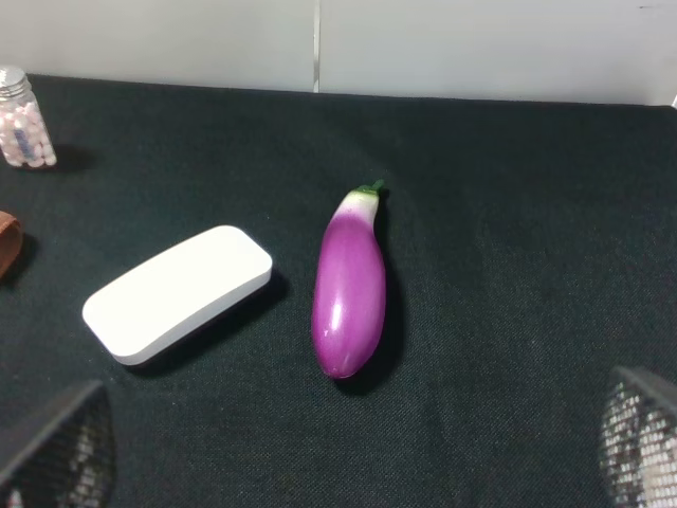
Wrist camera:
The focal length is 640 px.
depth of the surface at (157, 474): 0.387m
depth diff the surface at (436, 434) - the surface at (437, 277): -0.088m
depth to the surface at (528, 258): 0.522m
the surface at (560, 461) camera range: 0.408m
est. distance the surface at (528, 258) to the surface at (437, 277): 0.080m
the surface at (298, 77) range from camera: 0.696m
